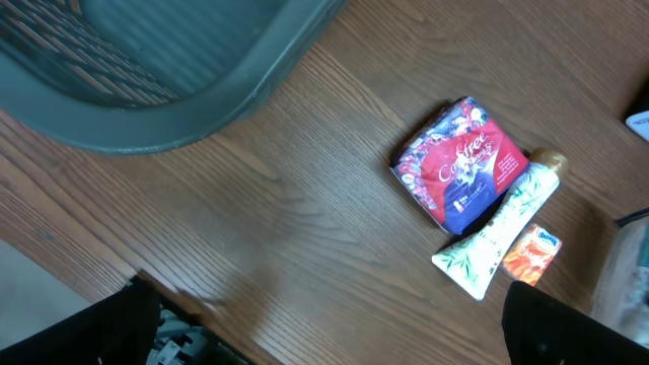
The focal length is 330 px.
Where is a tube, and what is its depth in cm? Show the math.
Location: (470, 260)
Opposite edges: (455, 280), (561, 155)
Span in pixels = sqrt((561 - 455)^2 + (280 - 155)^2) = 164 px
Actual span ≈ 21.0 cm
Distance from the camera = focal length * actual span / span in pixels = 330 * 21.0 / 164 = 42.3 cm
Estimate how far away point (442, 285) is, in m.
0.448
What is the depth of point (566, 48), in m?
0.457
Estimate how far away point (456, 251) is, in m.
0.419
